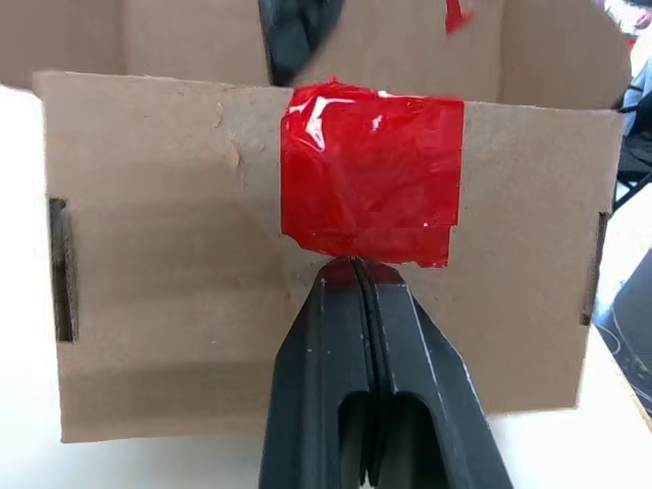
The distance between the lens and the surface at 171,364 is 4in.
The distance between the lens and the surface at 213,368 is 4in.
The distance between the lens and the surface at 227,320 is 4in.
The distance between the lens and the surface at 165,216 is 4in.
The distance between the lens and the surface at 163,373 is 4in.
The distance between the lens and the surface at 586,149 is 4in.
